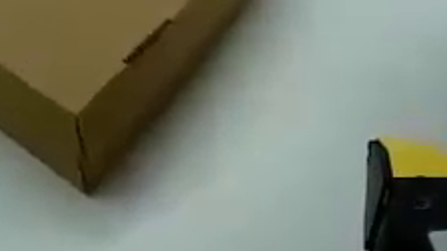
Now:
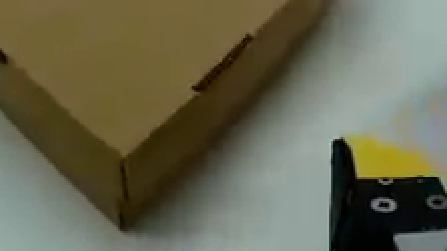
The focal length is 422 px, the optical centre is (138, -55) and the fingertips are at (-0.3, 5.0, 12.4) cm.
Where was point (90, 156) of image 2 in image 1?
[51, 126]
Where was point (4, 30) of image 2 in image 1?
out of view
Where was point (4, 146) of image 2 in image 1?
out of view
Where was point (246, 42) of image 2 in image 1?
[166, 25]
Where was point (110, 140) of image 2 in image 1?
[65, 103]
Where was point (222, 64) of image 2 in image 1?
[147, 42]
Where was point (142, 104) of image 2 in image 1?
[87, 74]
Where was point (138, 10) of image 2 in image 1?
[80, 7]
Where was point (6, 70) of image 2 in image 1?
out of view
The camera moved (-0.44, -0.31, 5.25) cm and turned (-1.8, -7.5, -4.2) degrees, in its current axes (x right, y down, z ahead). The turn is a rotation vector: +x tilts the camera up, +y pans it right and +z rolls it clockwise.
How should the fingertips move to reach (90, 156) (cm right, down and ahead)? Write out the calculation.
In image 1: (51, 126)
Lens distortion: too large to triangulate
Estimated depth ≈ 15.3 cm
Right of the camera ≈ -1.9 cm
Down from the camera ≈ 8.4 cm
From the fingertips = (right, down, depth) − fingertips = (-1.9, 8.4, 15.3) − (-0.3, 5.0, 12.4) = (-1.6, 3.4, 2.9) cm
Is that point where the fingertips would close? no
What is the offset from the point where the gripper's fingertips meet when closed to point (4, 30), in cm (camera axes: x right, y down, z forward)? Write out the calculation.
In image 1: out of view, so can't triangulate
Estimated depth ≈ 18.1 cm
Right of the camera ≈ -6.0 cm
Down from the camera ≈ 3.8 cm
From the fingertips = (right, down, depth) − fingertips = (-6.0, 3.8, 18.1) − (-0.3, 5.0, 12.4) = (-5.7, -1.2, 5.7) cm
Is that point where the fingertips would close? no
